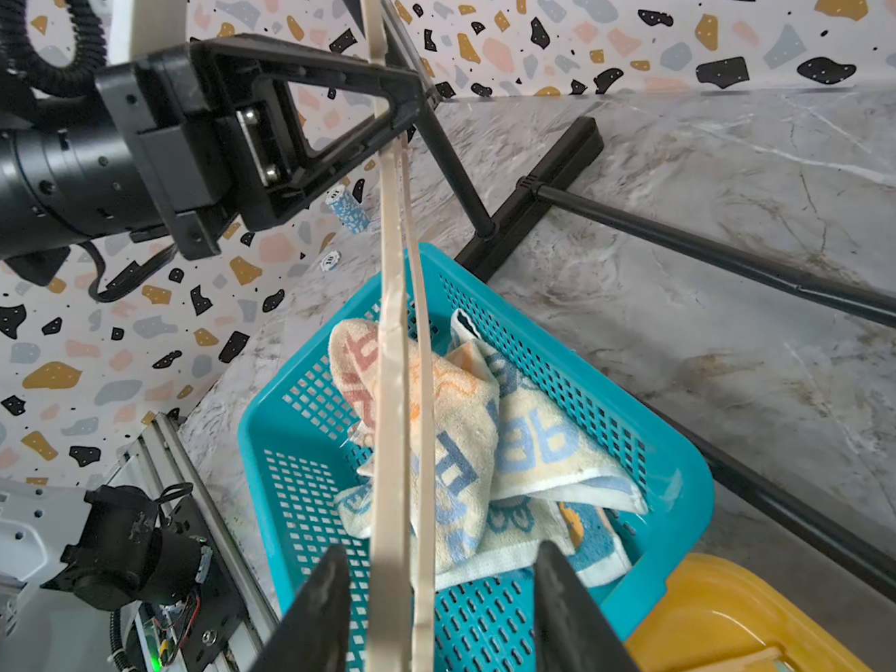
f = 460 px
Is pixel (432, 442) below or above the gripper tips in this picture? above
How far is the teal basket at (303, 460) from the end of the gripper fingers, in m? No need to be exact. 0.41
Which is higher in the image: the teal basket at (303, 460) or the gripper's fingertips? the teal basket at (303, 460)
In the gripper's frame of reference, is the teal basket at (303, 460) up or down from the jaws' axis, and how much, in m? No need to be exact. 0.25 down
